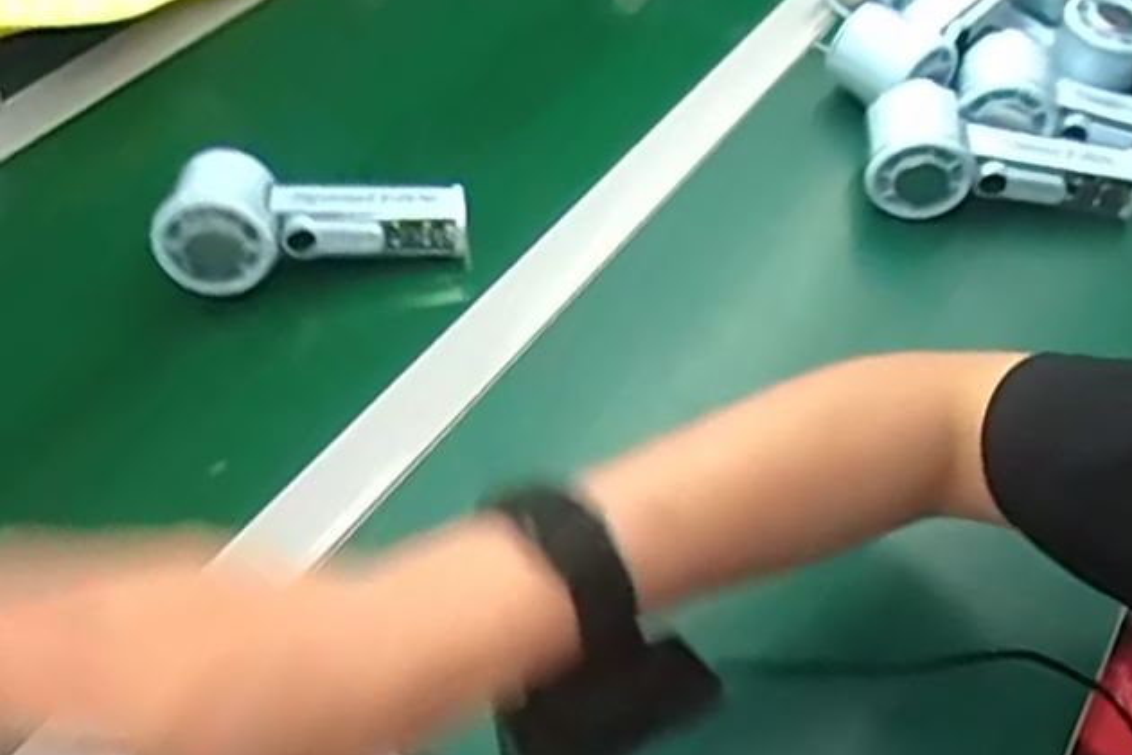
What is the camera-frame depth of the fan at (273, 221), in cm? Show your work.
Edges: (150, 223), (468, 221)
Real size across the view: about 16.9 cm
Size in the image = sqrt((468 - 150)^2 + (223 - 221)^2) = 318 px
Focal length: about 1100 px
Distance from the camera = focal length * real size / size in the image = 1100 * 16.9 / 318 = 58.5 cm
